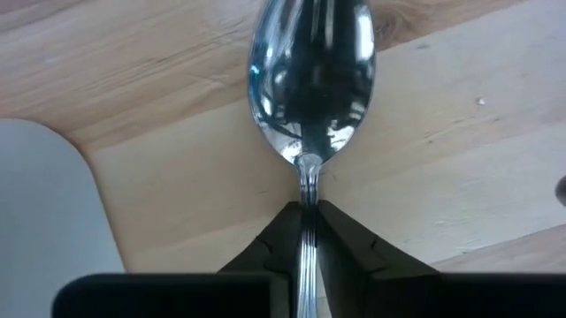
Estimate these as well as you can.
Query: Which one's further back, the surface at x=161, y=34 or the surface at x=380, y=227?
Result: surface at x=380, y=227
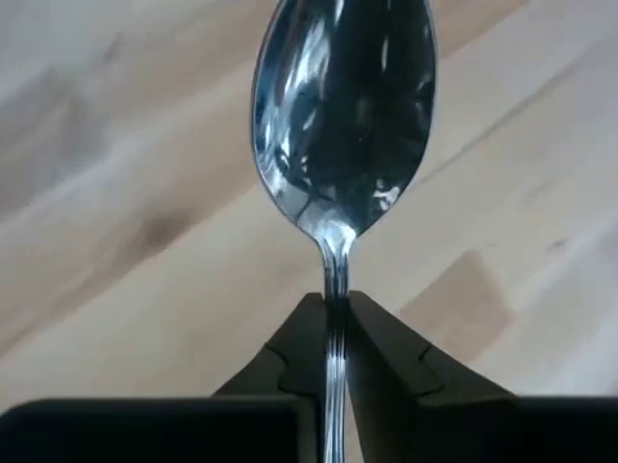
Query: Which one's further back, the shiny metal spoon located at x=344, y=116 or the surface at x=601, y=67?
Result: surface at x=601, y=67
